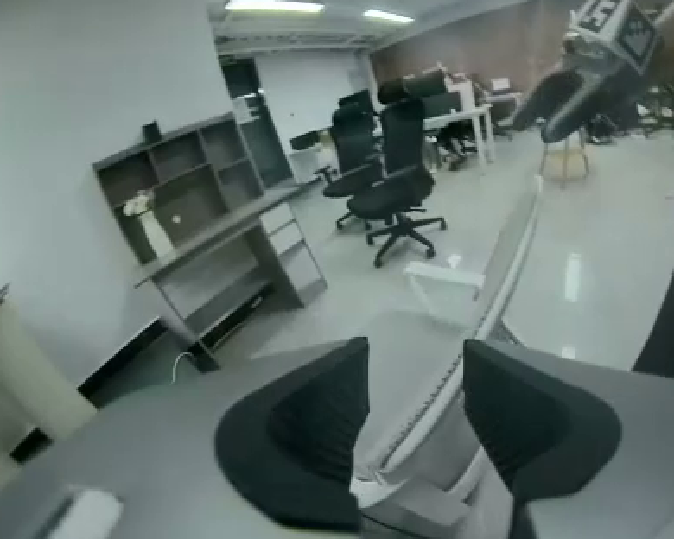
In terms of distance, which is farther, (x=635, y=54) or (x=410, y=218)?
(x=410, y=218)

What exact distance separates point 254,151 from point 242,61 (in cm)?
168.3

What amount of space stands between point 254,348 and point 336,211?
6.668 feet

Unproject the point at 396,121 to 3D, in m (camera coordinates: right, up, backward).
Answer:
(0.382, 1.050, -1.632)

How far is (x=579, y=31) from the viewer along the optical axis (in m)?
0.123

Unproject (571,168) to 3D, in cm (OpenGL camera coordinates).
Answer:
(235.1, 97.4, -181.4)

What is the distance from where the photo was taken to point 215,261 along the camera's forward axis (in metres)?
1.780

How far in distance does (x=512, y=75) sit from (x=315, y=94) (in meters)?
4.061

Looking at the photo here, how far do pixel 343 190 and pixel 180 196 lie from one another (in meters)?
1.310

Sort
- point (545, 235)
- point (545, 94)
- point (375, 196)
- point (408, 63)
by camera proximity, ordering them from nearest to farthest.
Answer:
point (545, 94) < point (545, 235) < point (375, 196) < point (408, 63)

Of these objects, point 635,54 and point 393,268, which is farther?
point 393,268

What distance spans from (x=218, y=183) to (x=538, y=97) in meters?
1.758

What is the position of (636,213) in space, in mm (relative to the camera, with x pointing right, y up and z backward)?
(2003, 287, -998)

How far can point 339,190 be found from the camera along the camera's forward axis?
2363 millimetres

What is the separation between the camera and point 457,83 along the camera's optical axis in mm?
2160

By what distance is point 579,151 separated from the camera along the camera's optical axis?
6.235ft

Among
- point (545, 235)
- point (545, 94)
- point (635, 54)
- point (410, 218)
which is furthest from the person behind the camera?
point (410, 218)

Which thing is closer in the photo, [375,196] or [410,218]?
[375,196]

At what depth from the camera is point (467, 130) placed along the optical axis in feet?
9.366

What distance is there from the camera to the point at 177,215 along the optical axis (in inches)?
63.35

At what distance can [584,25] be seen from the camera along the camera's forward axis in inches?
4.49

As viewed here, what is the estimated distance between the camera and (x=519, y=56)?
9.851ft

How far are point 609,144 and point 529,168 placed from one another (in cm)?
138.0
